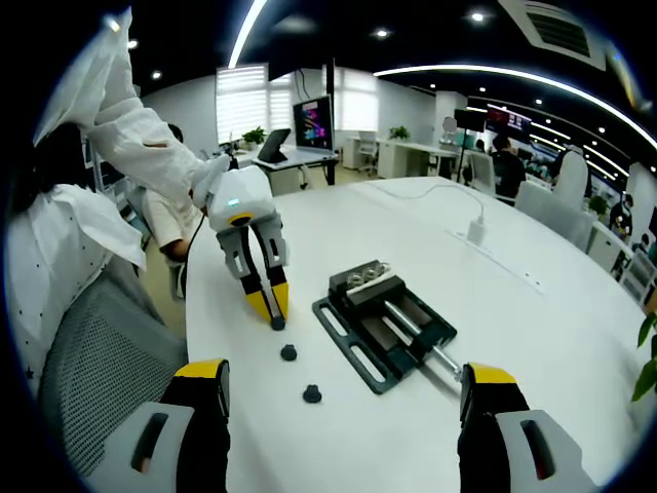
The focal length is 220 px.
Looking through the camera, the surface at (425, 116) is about 501.5 centimetres away.
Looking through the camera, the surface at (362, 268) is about 30.0 centimetres away.
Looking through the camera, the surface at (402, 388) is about 19.8 centimetres away.
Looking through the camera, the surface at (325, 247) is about 42.8 centimetres away.
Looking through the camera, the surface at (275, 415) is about 17.2 centimetres away.
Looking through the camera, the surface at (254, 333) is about 25.6 centimetres away.
